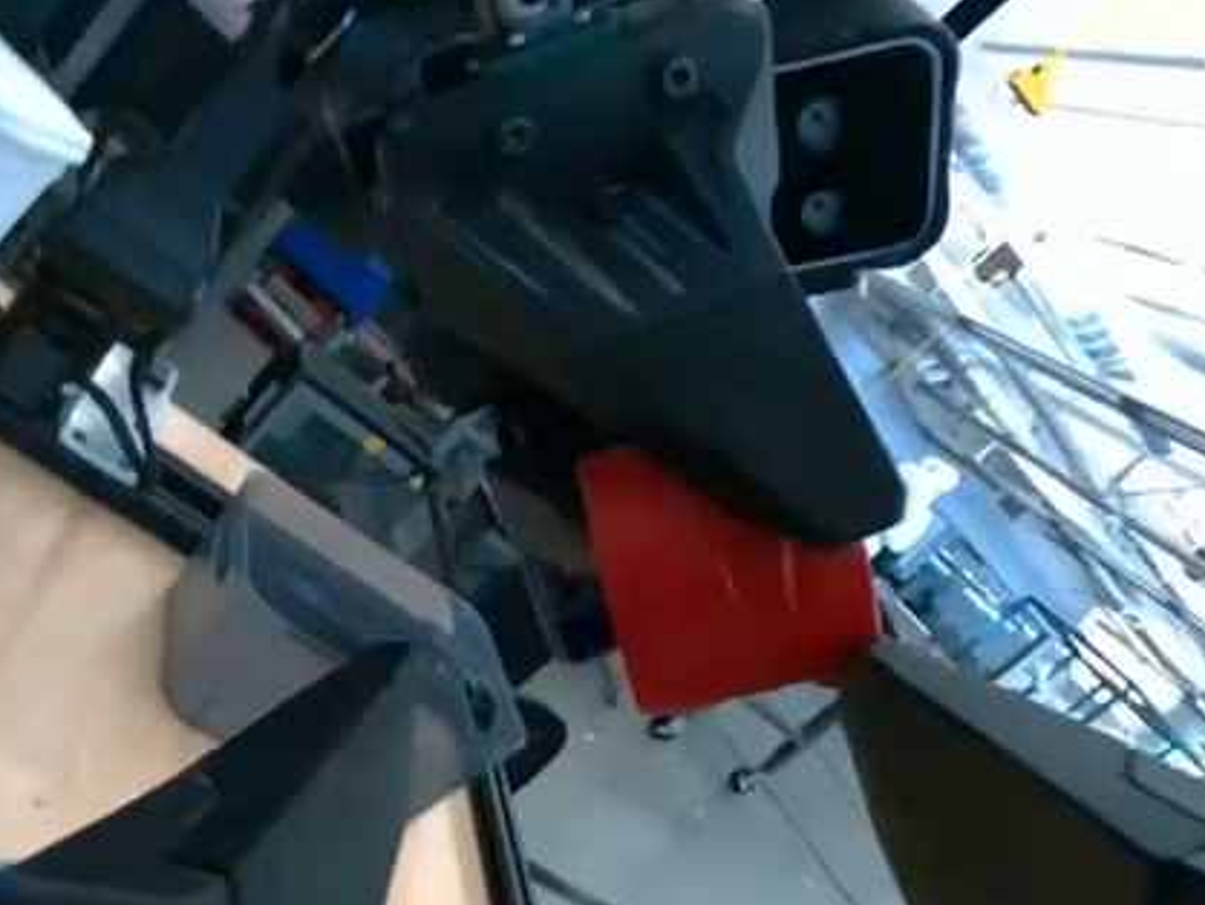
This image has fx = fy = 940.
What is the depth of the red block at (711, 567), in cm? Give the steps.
Actual span ≈ 2.4 cm
Endpoints: (603, 592), (808, 545)
Span in pixels = √((808 - 603)² + (592 - 545)²) = 210 px
Depth = focal length · actual span / span in pixels = 940 · 2.4 / 210 = 10.7 cm
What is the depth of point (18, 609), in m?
0.433
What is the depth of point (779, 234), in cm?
19.5
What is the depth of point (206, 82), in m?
0.463
